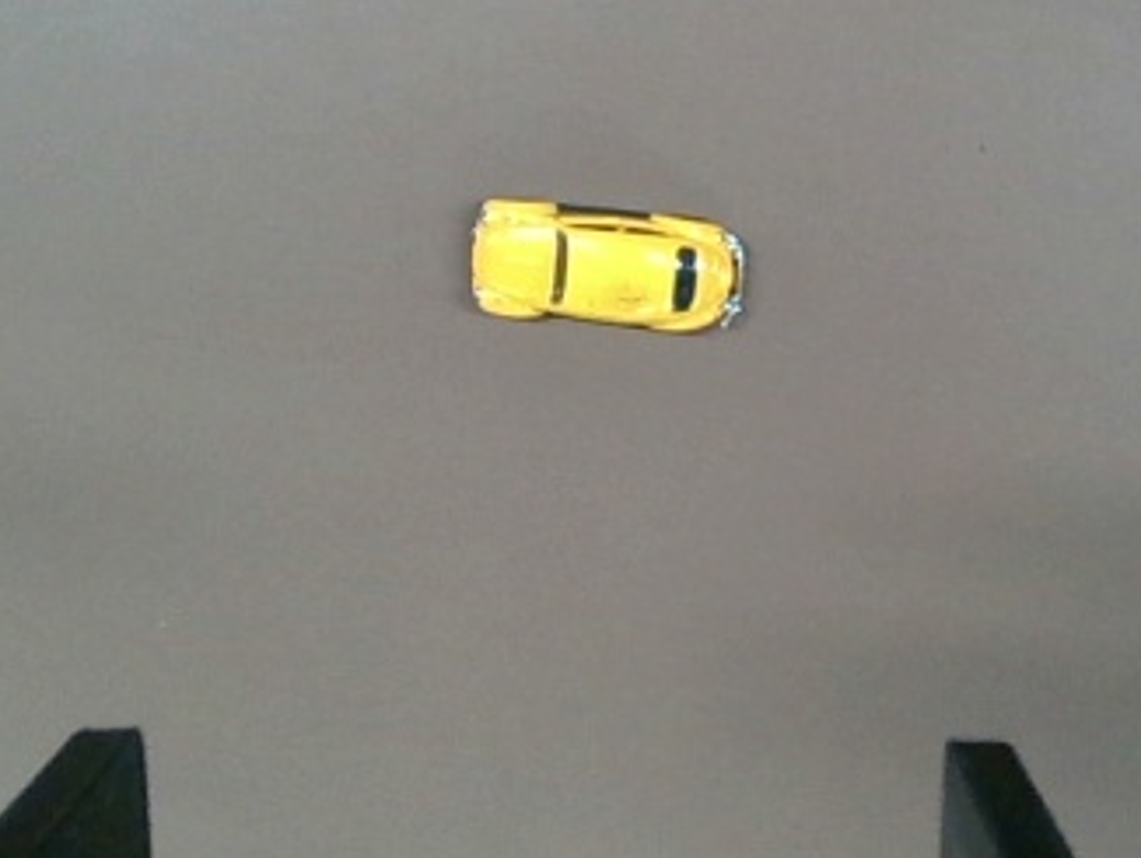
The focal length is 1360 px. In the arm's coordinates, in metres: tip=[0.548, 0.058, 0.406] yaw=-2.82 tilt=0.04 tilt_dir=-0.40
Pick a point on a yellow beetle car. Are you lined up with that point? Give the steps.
Yellow beetle car: at (663, 271)
Spot straight below the gripper: (636, 327)
Error right in the image ≈ 0.012 m
Error up in the image ≈ 0.027 m
Image right, in the arm's axes = (cos(yaw), sin(yaw)) = (cos(-2.82), sin(-2.82)) = (-0.949, -0.316)
Image up, in the arm's axes = (-sin(yaw), cos(yaw)) = (0.316, -0.949)
Move = error right · image right + error up · image up = 0.012 · (-0.949, -0.316) + 0.027 · (0.316, -0.949) = (-0.003, -0.029) m
Goal = tip + move = (0.548, 0.058) + (-0.003, -0.029) = (0.545, 0.029) m
Distance to move = √((-0.003)² + (-0.029)²) = 0.029 m
Lined up (within 0.02 m)? 0.029 ≥ 0.02, so no
